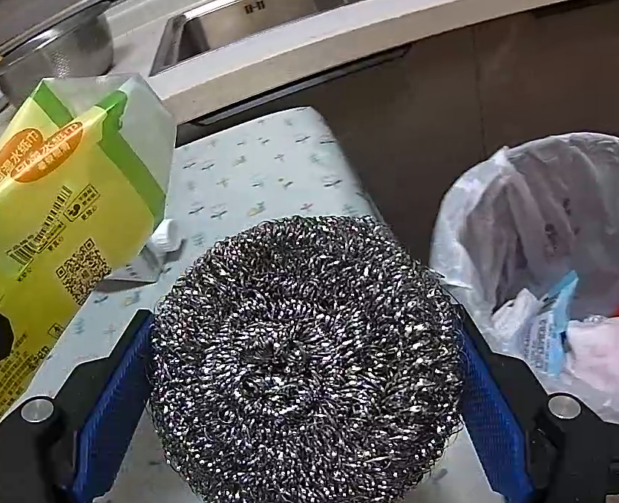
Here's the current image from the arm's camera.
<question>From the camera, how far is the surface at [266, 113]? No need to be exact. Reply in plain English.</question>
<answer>Measured from the camera, the surface at [266, 113] is 22 in away.</answer>
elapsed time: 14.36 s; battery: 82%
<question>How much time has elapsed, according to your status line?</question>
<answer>14.36 s</answer>
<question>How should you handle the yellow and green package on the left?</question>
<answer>Gently, without crushing or tearing it</answer>
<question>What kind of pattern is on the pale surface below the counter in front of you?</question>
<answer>Small leafy or floral sprigs</answer>
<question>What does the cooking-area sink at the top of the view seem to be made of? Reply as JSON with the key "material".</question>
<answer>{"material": "metal"}</answer>
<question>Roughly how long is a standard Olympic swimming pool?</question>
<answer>50 metres</answer>
